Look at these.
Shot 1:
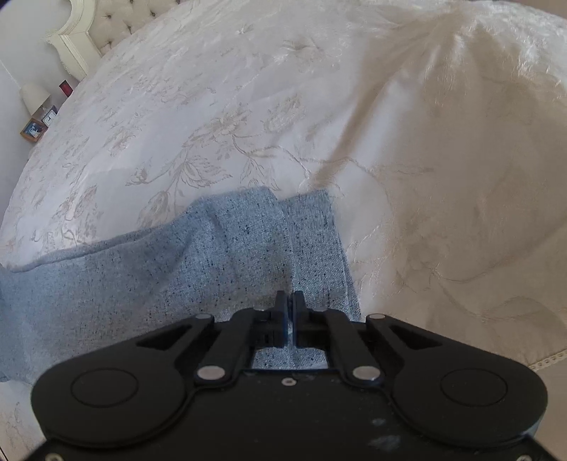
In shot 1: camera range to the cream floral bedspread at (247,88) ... 0.314 m.
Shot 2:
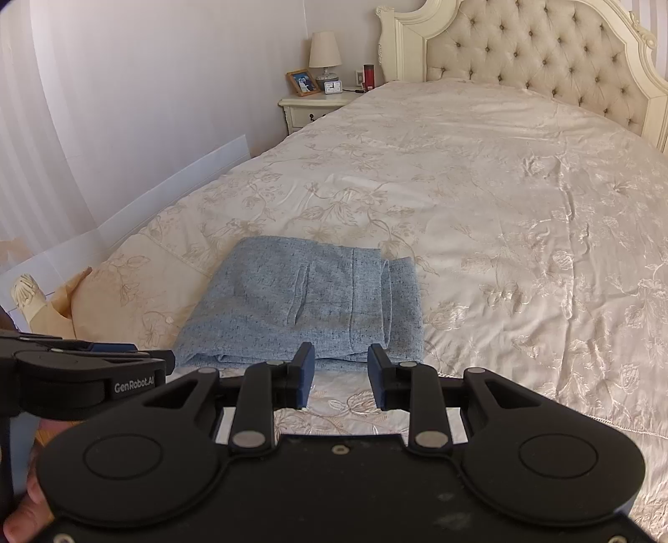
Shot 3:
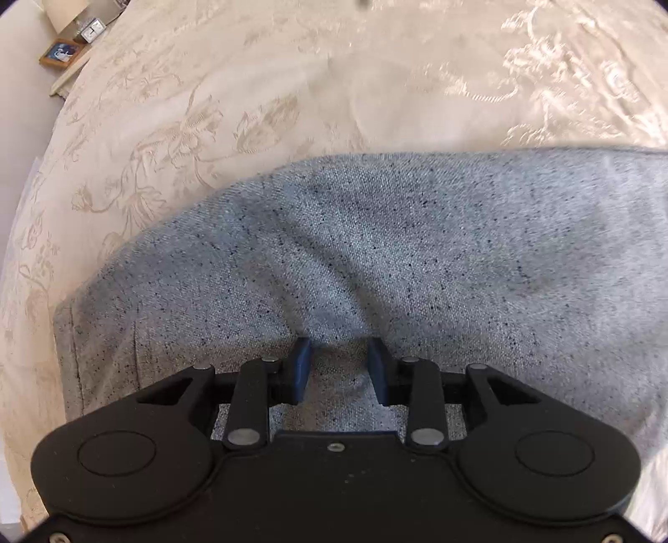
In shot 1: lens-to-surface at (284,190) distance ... 0.217 m.
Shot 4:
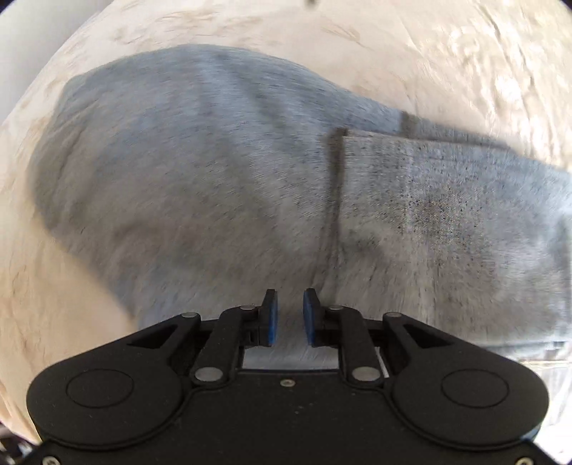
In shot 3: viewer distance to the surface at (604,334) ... 0.129 m.
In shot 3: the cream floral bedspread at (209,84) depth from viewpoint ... 0.244 m.
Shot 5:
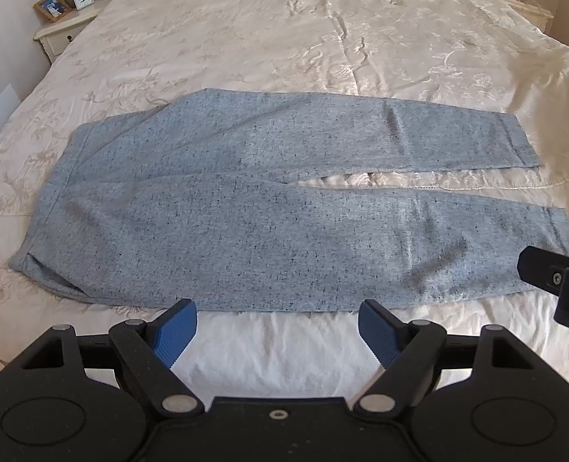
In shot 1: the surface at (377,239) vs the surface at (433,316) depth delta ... 0.030 m.
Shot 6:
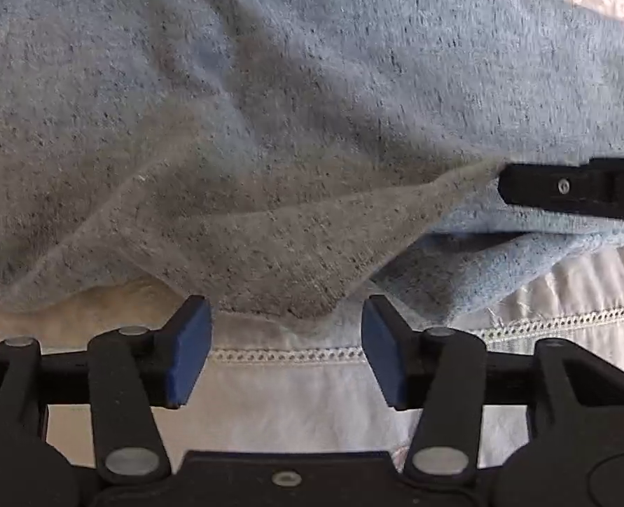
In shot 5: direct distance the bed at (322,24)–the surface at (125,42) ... 0.554 m.
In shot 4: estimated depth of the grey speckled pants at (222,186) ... 0.178 m.
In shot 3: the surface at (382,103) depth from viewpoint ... 0.195 m.
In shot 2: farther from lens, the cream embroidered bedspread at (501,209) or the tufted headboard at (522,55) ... The tufted headboard.
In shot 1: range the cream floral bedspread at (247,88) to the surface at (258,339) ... 0.325 m.
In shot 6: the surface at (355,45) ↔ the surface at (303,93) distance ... 0.049 m.
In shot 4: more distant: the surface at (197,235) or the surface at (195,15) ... The surface at (195,15).
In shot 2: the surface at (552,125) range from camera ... 1.001 m.
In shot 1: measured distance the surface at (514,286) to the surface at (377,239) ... 0.105 m.
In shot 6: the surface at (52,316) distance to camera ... 0.207 m.
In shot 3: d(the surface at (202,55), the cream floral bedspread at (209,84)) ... 0.080 m.
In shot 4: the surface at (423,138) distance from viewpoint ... 0.186 m.
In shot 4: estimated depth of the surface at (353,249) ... 0.169 m.
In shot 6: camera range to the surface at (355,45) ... 0.272 m.
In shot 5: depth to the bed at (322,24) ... 0.756 m.
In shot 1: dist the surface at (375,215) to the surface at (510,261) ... 0.106 m.
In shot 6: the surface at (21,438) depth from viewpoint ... 0.063 m.
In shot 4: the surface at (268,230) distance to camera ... 0.172 m.
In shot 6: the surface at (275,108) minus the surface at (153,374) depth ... 0.153 m.
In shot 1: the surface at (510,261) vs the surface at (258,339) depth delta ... 0.040 m.
